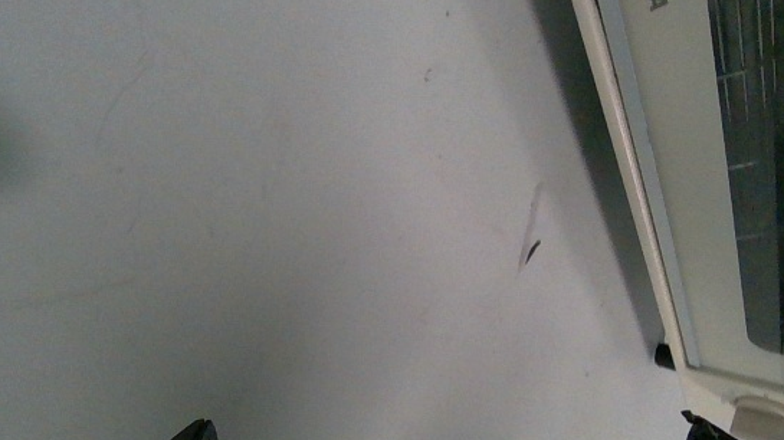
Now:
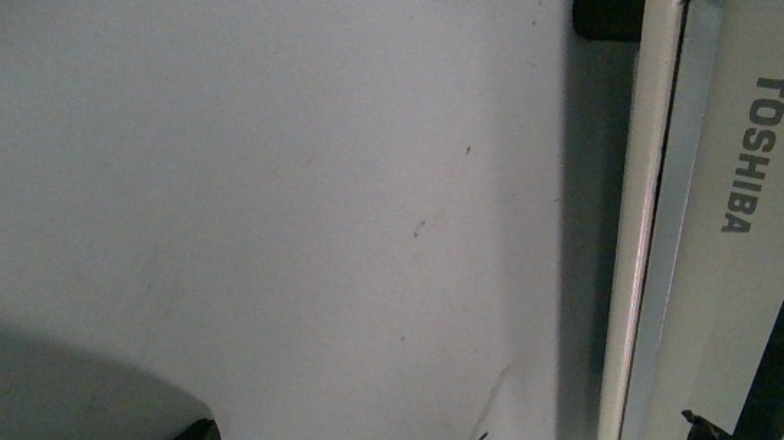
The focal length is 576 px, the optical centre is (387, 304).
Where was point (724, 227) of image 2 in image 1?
[651, 7]
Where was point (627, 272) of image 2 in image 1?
[601, 72]
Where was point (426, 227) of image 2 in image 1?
[432, 73]
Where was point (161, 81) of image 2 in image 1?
[251, 5]
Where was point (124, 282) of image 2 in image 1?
[261, 121]
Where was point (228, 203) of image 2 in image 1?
[301, 70]
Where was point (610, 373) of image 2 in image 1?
[622, 164]
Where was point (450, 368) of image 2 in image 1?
[487, 182]
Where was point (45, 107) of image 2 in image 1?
[205, 30]
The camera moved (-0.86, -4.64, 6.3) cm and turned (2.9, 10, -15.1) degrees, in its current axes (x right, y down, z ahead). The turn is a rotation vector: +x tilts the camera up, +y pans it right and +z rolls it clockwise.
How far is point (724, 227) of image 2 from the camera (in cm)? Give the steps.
Match in image 1: (651, 7)
Lens distortion: small
With the camera's turn undone = (651, 7) rotated by (-2.9, -10, 15.1) degrees = (591, 120)
Disparity in x = 591 − 724 = -133 px
Pixels from centre = 591 − 387 = 204 px
Depth = (focal length × move right − pixels from centre × move ahead) ÷ disparity = (576 × (-0.86) − 204 × 6.3) ÷ (-133) = (-495.36 − 1285.2) ÷ (-133) = -1780.56 ÷ (-133) = 13.4 cm
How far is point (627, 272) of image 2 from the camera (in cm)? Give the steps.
Match in image 1: (601, 72)
Lens distortion: small
With the camera's turn undone = (601, 72) rotated by (-2.9, -10, 15.1) degrees = (536, 163)
Disparity in y = 163 − 272 = -109 px
Pixels from centre = 163 − 304 = -141 px
Depth = (focal length × move down − pixels from centre × move ahead) ÷ disparity = (576 × (-4.64) − (-141) × 6.3) ÷ (-109) = (-2672.64 − (-888.3)) ÷ (-109) = -1784.34 ÷ (-109) = 16.4 cm
